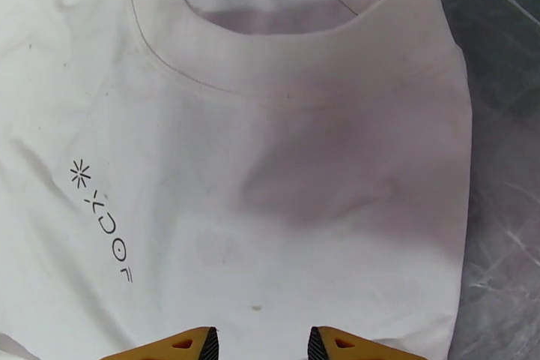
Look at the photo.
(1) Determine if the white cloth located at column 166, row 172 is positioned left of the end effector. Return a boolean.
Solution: true
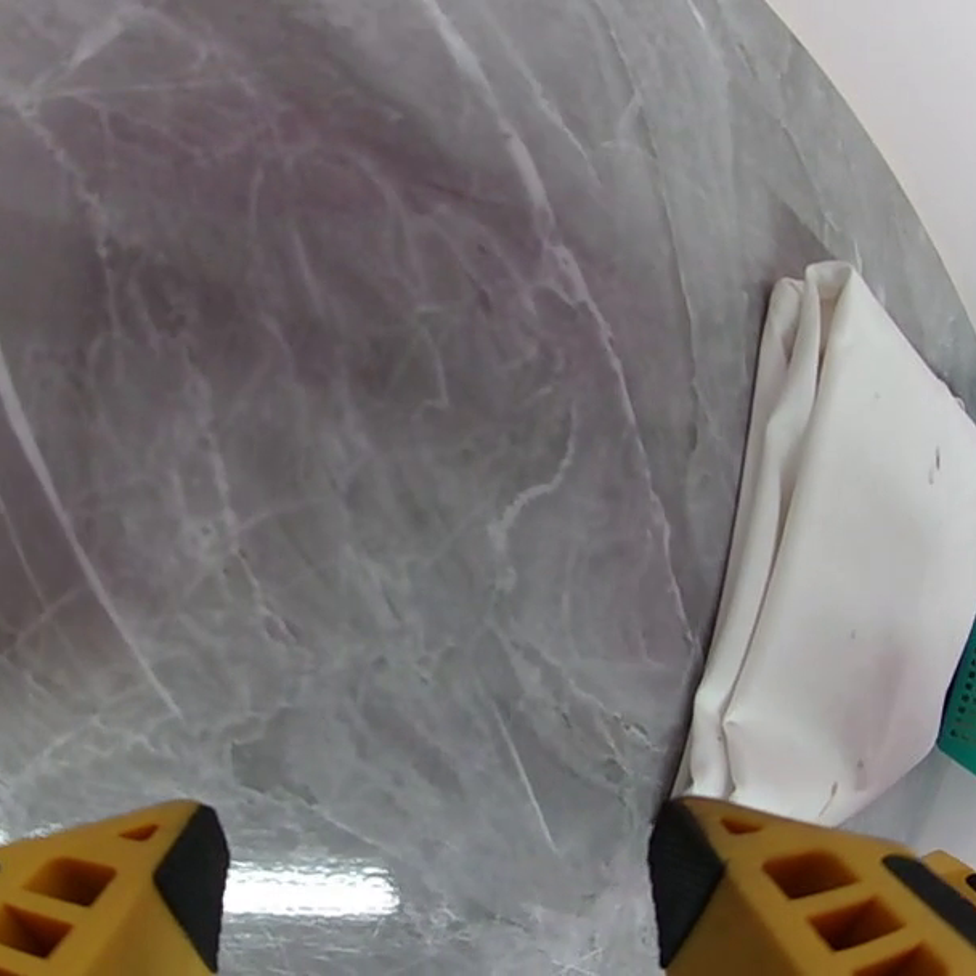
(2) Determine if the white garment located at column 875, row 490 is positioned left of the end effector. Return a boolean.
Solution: false
